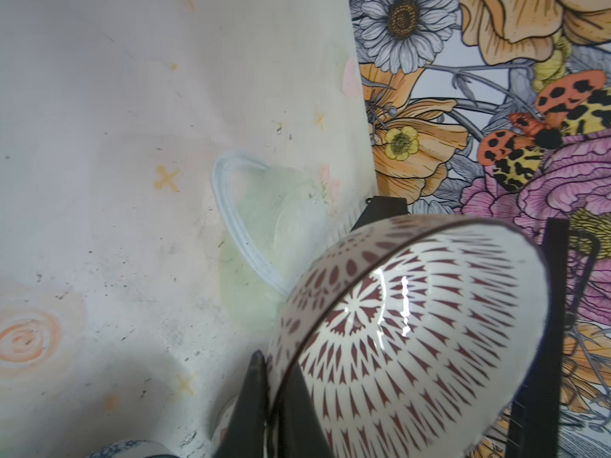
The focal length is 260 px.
So how far is the dark-and-white bowl at x=412, y=337 from pixel x=154, y=394?
around 22.0 centimetres
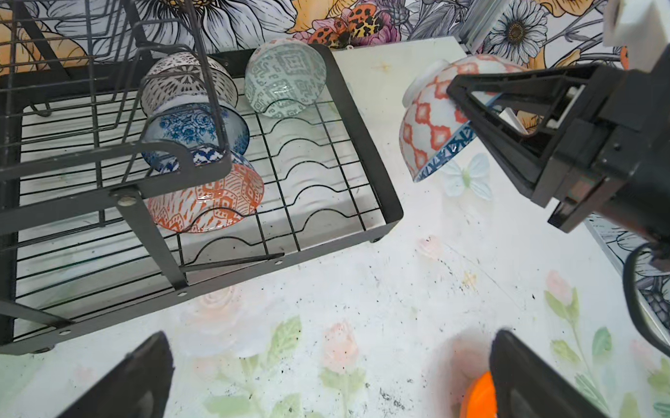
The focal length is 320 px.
So how far is the blue-rimmed bowl at x=428, y=124 from the dark-and-white bowl at x=186, y=82?
around 27.3 centimetres
